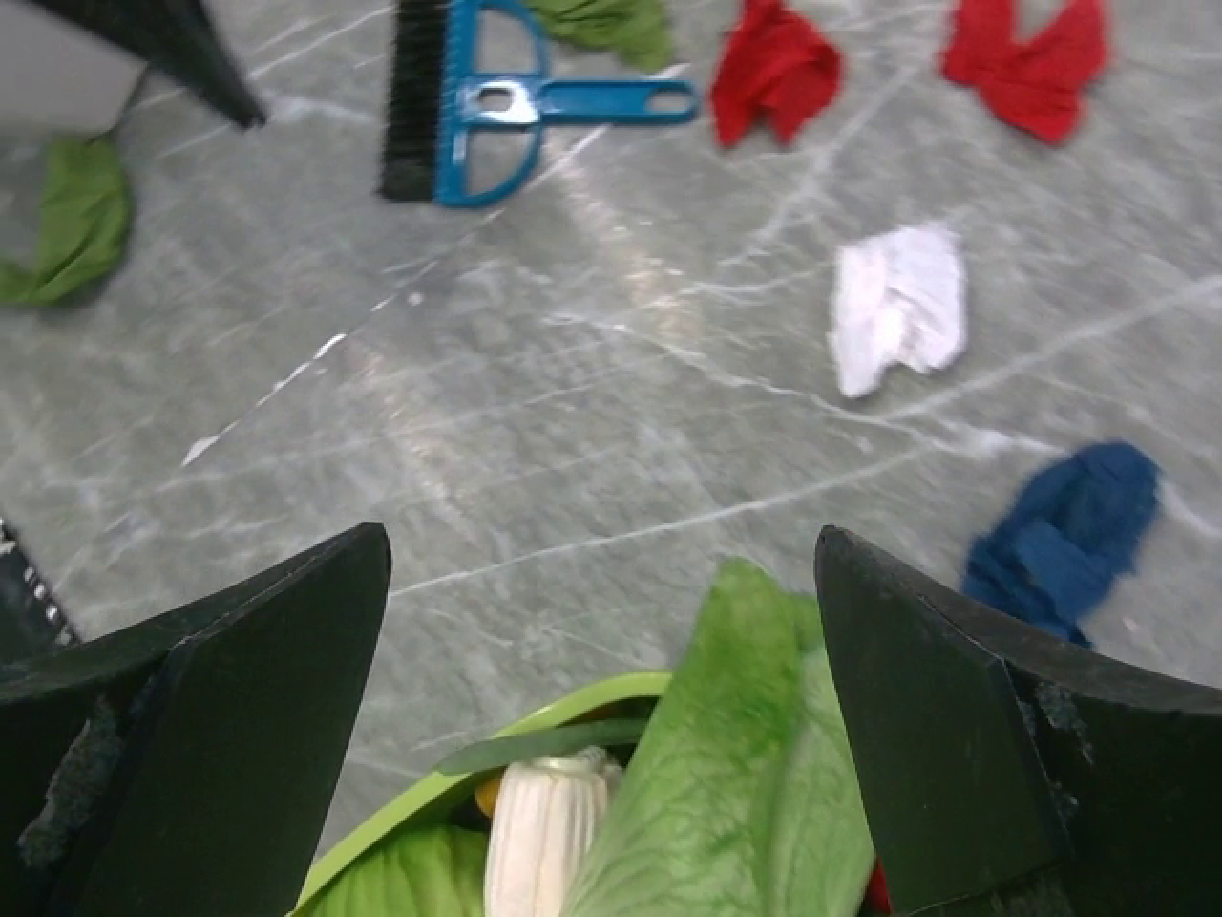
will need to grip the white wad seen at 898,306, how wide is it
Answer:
The true width of the white wad seen at 898,306 is 5.7 centimeters.
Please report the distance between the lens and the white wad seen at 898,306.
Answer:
The white wad seen at 898,306 lies at roughly 33.7 centimeters from the camera.
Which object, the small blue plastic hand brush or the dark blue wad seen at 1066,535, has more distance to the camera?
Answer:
Between the small blue plastic hand brush and the dark blue wad seen at 1066,535, the more distant from the lens is the small blue plastic hand brush.
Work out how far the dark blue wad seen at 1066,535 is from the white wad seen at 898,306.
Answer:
The Euclidean distance from the dark blue wad seen at 1066,535 to the white wad seen at 898,306 measures 12.2 centimeters.
